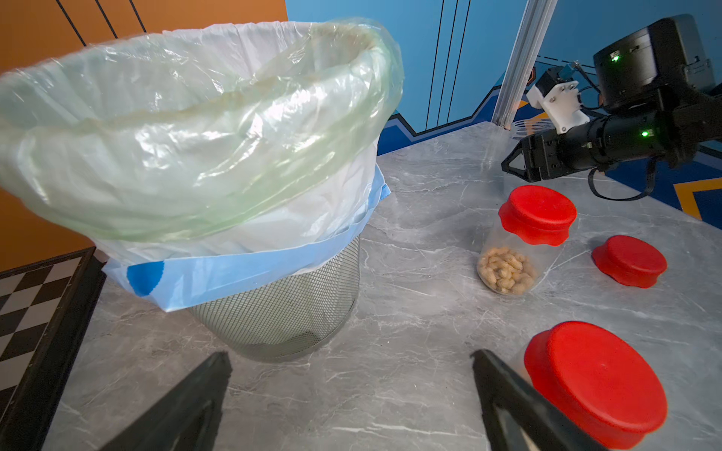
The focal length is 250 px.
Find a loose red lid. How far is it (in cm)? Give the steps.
Location: (628, 260)
Edges: (616, 281), (642, 240)
Size in the image = sqrt((642 - 616)**2 + (281 - 240)**2) = 49 px
True size ~ 7.0 cm
Distance = focal length * true size / size in the image = 250 * 7.0 / 49 = 35.7 cm
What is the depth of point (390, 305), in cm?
35.1
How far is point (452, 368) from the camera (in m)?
0.29
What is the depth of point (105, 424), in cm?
27.3
